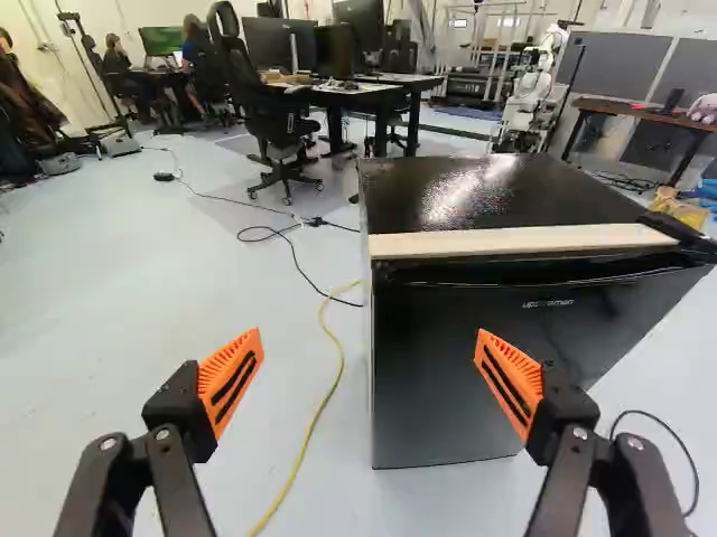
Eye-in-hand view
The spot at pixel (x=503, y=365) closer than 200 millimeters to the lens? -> Yes
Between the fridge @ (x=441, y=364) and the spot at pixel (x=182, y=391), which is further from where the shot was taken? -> The fridge @ (x=441, y=364)
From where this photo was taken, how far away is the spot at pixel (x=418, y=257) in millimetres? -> 327 millimeters
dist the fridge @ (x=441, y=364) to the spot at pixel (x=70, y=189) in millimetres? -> 3809 millimeters
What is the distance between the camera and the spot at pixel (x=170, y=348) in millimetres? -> 1135 millimeters
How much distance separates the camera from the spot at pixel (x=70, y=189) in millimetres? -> 2522 millimeters
